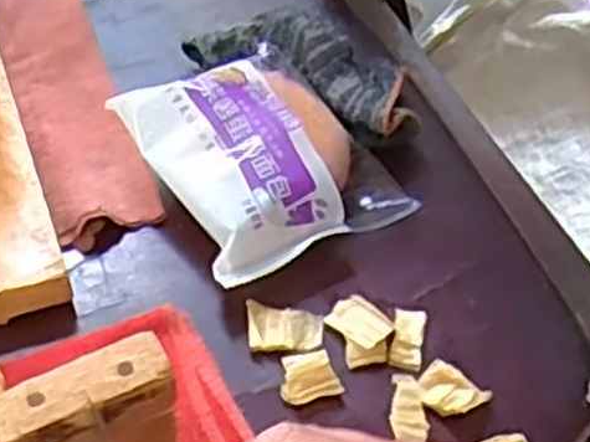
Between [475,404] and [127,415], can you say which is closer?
[127,415]

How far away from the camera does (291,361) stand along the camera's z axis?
392mm

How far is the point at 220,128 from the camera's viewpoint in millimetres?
425

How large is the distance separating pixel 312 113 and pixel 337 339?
0.11 m

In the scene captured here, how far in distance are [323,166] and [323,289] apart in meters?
0.06

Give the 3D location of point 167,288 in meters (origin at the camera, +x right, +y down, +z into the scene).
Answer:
(-0.059, 0.031, 0.416)

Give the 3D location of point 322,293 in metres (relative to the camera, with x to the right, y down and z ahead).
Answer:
(0.012, 0.033, 0.418)

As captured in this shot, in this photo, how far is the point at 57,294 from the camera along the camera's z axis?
0.39m

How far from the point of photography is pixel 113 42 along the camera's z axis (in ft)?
1.73

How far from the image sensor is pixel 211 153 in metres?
0.42

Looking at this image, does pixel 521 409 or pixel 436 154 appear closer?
pixel 521 409

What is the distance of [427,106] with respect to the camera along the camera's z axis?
513 mm

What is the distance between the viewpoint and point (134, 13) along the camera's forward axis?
544 millimetres

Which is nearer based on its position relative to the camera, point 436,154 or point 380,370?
point 380,370

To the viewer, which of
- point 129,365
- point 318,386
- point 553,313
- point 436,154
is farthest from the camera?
point 436,154

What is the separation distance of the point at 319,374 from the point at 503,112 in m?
0.59

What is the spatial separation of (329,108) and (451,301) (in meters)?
0.11

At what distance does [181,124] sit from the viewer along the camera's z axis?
0.43 metres

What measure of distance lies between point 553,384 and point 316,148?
14.6 centimetres

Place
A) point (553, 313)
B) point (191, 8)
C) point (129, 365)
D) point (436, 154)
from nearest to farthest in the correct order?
point (129, 365) < point (553, 313) < point (436, 154) < point (191, 8)

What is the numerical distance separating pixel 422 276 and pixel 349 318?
0.04 metres

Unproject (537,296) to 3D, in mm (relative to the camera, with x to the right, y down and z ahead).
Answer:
(110, 34, 432)

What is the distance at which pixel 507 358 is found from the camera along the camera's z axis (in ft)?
1.33
